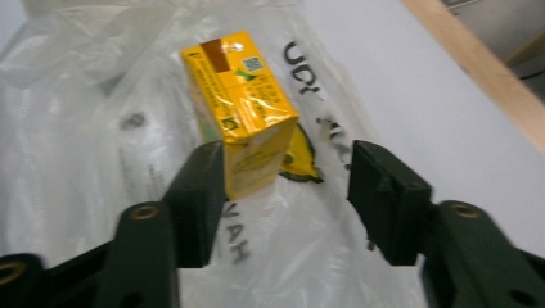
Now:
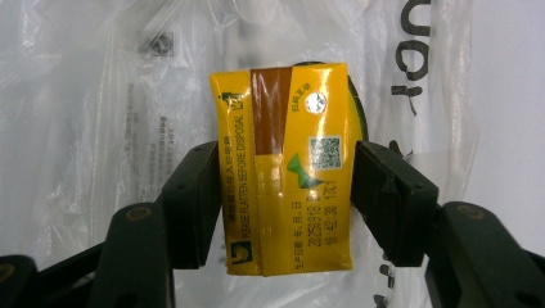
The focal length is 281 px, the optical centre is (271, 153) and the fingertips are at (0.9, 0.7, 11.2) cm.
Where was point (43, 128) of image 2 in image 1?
[61, 188]
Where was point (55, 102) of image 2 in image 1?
[67, 169]
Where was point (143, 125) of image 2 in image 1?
[136, 172]
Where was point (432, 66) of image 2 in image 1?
[318, 72]
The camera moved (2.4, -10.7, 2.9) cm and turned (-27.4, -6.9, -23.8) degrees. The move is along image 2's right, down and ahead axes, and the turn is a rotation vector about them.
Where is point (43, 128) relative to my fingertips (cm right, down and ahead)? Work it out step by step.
Same point in image 1: (61, 188)
Lens distortion: small
Corrected for the turn = (61, 188) rotated by (27.4, 6.9, 23.8) degrees = (119, -33)
Shift in y = -33 - 128 = -161 px
Pixels from centre = -33 - 153 = -186 px
Depth = (focal length × move down - pixels from centre × move ahead) / shift = (281 × (-10.7) - (-186) × 2.9) / (-161) = (-3006.7 - (-539.4)) / (-161) = -2467.3 / (-161) = 15.3 cm
Right of the camera ≈ -12.6 cm
Down from the camera ≈ -1.4 cm
Offset = (right, down, depth) - fingertips = (-12.6, -1.4, 15.3) - (0.9, 0.7, 11.2) = (-13.5, -2.1, 4.1) cm
Would closing now pinch that exact spot? no
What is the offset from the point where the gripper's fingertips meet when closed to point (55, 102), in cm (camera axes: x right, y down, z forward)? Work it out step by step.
Same point in image 1: (67, 169)
Lens distortion: small
Corrected for the turn = (67, 169) rotated by (27.4, 6.9, 23.8) degrees = (127, -54)
Shift in y = -54 - 102 = -156 px
Pixels from centre = -54 - 153 = -207 px
Depth = (focal length × move down - pixels from centre × move ahead) / shift = (281 × (-10.7) - (-207) × 2.9) / (-156) = (-3006.7 - (-600.3)) / (-156) = -2406.4 / (-156) = 15.4 cm
Right of the camera ≈ -12.0 cm
Down from the camera ≈ -2.9 cm
Offset = (right, down, depth) - fingertips = (-12.0, -2.9, 15.4) - (0.9, 0.7, 11.2) = (-12.9, -3.6, 4.2) cm
Would closing now pinch that exact spot? no
